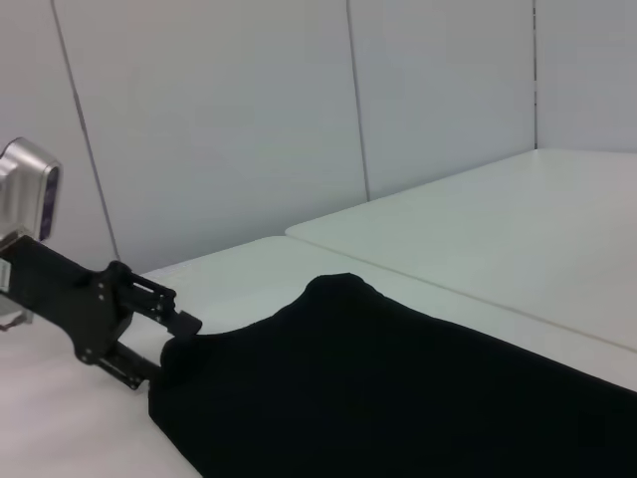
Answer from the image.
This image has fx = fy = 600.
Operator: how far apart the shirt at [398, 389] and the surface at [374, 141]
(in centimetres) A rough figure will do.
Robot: 61 centimetres
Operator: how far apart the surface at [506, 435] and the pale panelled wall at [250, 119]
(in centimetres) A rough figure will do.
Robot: 61 centimetres
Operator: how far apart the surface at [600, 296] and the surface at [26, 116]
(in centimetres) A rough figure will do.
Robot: 65 centimetres
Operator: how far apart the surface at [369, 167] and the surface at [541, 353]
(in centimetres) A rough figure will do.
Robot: 57 centimetres
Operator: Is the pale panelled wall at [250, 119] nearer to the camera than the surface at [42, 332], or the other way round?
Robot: the surface at [42, 332]
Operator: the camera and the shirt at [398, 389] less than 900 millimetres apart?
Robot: yes
